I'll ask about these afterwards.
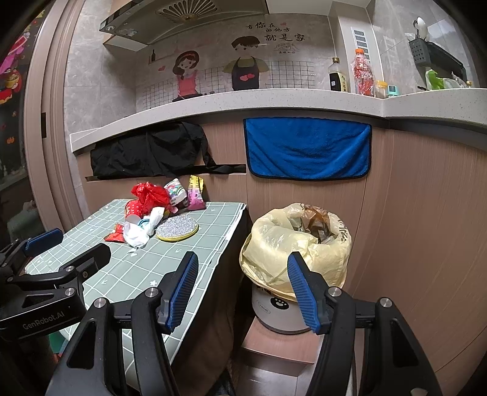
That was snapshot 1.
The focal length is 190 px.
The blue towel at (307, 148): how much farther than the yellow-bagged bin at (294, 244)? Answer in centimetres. approx. 13.0cm
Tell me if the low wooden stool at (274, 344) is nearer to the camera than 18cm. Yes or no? no
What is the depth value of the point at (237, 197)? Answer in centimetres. approx. 58.2cm
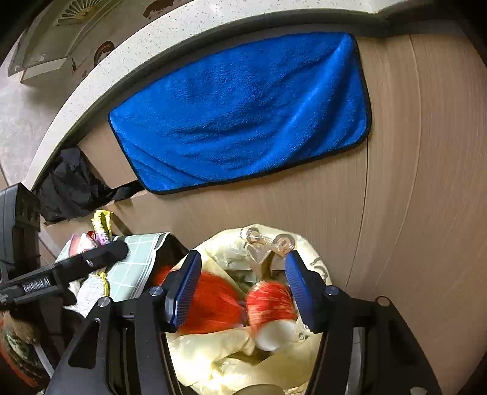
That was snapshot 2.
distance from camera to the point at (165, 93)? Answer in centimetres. approx. 19.3cm
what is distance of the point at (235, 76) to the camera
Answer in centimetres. approx. 17.6cm
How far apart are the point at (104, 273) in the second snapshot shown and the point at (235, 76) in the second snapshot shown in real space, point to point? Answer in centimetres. approx. 42.2cm
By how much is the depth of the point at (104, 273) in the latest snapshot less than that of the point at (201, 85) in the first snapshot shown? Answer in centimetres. 67.2cm
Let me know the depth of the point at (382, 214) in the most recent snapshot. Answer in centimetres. approx. 26.5cm
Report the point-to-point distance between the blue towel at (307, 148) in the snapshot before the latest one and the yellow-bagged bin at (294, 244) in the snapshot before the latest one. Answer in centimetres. approx. 27.3cm
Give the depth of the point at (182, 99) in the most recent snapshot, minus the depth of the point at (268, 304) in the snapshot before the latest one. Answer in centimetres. -21.1cm
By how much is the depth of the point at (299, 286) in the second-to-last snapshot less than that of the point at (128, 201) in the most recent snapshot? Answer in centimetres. 24.2cm
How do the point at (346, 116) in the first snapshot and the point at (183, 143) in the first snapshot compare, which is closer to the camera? the point at (346, 116) in the first snapshot
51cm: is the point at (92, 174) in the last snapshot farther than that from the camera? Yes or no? no
